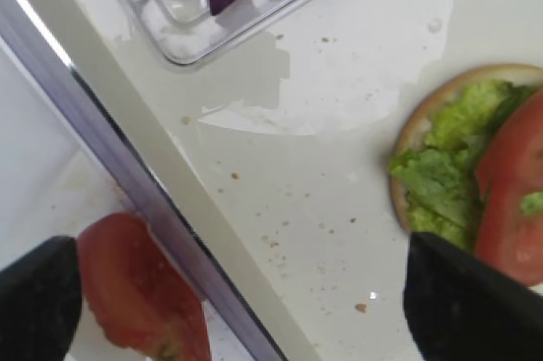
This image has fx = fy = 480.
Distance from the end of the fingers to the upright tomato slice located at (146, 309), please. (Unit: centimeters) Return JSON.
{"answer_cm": 6.7}

